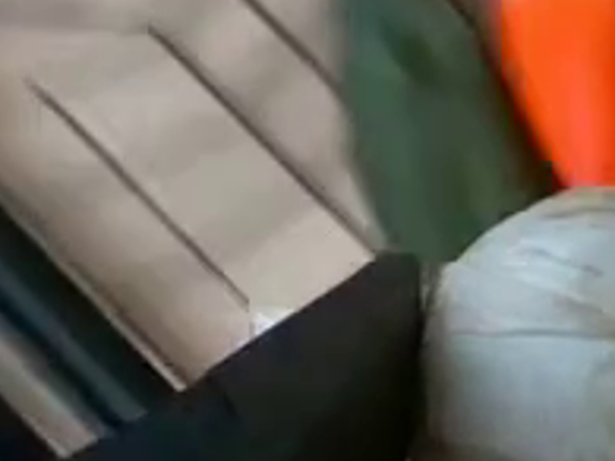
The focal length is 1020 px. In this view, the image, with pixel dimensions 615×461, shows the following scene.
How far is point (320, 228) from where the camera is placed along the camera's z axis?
0.912 feet

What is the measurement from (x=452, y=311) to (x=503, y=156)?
12.0 cm

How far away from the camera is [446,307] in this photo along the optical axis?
0.098 m

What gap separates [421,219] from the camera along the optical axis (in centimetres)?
22.2

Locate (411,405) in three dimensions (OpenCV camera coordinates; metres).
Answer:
(0.010, 0.017, 0.100)

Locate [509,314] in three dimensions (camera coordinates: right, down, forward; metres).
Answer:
(0.018, 0.008, 0.092)

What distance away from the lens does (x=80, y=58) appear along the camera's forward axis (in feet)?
0.984

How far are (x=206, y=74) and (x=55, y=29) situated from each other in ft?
0.163

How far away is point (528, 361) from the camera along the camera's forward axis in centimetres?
9.0

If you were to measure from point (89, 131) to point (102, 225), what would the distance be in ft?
0.090

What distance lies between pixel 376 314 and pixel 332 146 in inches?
7.08

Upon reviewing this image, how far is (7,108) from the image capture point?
1.037ft

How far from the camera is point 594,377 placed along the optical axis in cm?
8.7

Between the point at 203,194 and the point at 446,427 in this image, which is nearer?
the point at 446,427

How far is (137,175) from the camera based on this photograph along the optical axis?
30.2cm

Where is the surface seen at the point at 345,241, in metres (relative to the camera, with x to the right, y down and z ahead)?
(0.011, 0.003, 0.275)

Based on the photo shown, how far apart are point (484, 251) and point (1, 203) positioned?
0.805 feet

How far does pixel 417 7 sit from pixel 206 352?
5.06 inches

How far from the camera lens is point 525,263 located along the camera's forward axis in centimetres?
9.4

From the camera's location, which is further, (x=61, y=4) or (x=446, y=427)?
(x=61, y=4)
